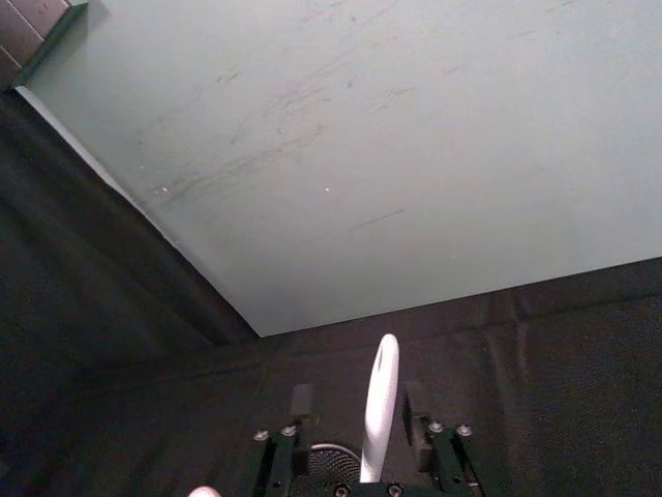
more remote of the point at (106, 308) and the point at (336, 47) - the point at (106, 308)
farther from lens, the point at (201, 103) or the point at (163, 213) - the point at (163, 213)
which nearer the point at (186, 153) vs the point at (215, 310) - the point at (186, 153)
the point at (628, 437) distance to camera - 9.6 inches
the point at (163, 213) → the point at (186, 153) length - 7.4 inches
